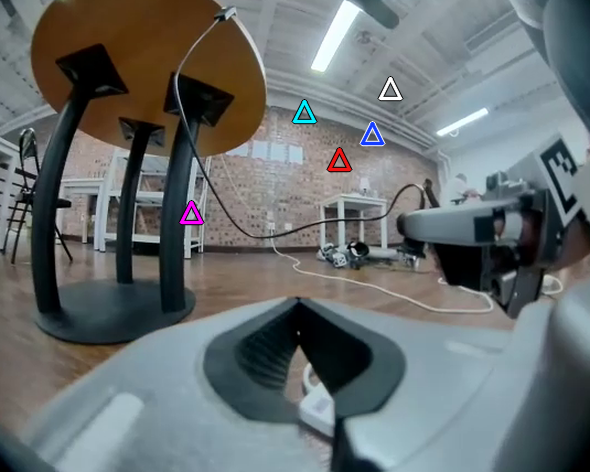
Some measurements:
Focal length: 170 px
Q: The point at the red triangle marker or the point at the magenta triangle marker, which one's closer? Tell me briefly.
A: the point at the magenta triangle marker
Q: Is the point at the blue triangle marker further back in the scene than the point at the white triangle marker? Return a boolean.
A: True
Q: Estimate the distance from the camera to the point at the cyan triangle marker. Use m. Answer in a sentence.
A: It's about 2.09 m away.
